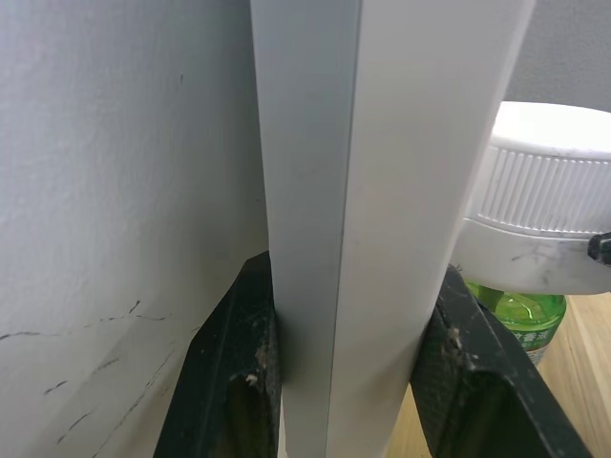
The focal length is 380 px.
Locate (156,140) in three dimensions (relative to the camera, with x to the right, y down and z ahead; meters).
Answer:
(-0.029, -0.018, 0.076)

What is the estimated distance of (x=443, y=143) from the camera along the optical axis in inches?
2.04

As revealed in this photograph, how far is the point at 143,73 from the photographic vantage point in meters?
0.070

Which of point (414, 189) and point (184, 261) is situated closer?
point (414, 189)

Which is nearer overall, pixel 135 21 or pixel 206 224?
pixel 135 21

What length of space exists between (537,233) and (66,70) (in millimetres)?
98

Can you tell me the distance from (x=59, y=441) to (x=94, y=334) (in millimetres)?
22

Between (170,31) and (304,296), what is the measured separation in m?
0.056

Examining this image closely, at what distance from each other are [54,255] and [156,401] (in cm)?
4.8

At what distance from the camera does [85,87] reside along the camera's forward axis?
0.063m

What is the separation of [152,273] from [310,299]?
40mm

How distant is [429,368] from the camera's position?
0.068 metres

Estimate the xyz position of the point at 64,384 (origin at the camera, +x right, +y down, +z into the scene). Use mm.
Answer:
(-45, 30, 72)

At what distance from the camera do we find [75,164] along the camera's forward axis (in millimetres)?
64

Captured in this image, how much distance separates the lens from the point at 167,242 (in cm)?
8.5

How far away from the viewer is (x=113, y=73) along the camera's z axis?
66mm

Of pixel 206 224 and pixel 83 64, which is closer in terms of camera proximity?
pixel 83 64

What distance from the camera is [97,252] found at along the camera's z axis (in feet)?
0.234

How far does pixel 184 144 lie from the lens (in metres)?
0.082

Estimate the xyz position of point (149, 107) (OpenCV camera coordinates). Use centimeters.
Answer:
(-2.9, -2.3, 7.3)
